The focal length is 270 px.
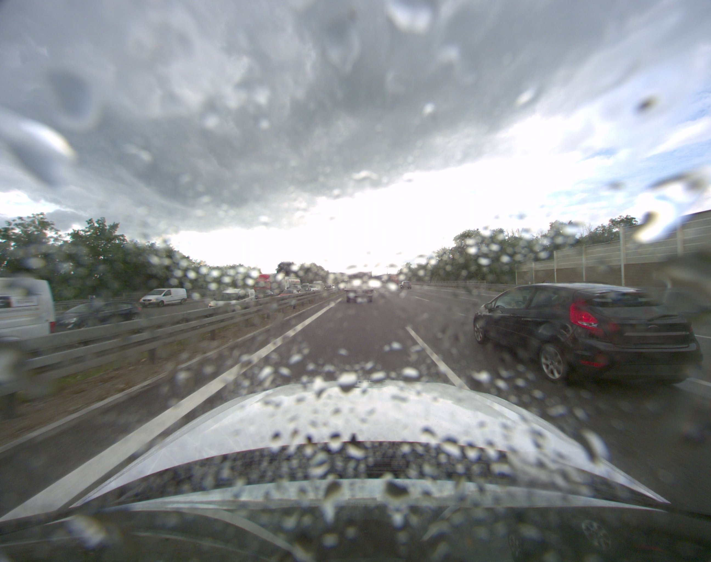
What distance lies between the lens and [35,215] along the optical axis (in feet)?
118

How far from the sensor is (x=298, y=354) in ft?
19.0

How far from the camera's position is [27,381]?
2.96 meters

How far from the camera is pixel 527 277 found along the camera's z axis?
36105 millimetres

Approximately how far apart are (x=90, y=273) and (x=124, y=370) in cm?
4515

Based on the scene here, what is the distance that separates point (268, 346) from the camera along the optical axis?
6444 millimetres

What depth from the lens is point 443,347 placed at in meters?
5.94

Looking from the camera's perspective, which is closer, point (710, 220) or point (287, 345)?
point (287, 345)

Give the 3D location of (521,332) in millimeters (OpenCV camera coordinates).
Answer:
(2787, 905, 4612)

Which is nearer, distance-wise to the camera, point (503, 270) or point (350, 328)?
point (350, 328)

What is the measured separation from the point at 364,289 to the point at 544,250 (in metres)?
69.1

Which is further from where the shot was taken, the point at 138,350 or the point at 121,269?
the point at 121,269

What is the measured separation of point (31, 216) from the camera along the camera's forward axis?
35.9 m

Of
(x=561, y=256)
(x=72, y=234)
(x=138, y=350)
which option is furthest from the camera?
(x=72, y=234)

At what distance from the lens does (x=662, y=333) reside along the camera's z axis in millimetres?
2487

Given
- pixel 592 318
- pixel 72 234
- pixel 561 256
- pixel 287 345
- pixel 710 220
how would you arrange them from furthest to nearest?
pixel 72 234, pixel 561 256, pixel 710 220, pixel 287 345, pixel 592 318

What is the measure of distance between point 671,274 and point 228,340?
1120 inches

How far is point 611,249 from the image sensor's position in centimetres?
2380

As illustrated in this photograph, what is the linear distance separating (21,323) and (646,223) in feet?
114

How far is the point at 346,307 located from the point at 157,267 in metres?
44.5

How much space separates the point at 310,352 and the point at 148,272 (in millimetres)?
54975

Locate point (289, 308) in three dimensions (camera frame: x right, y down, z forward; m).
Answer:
(-4.21, 1.67, 15.70)

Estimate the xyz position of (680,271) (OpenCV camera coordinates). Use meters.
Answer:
(22.26, -0.56, 18.49)
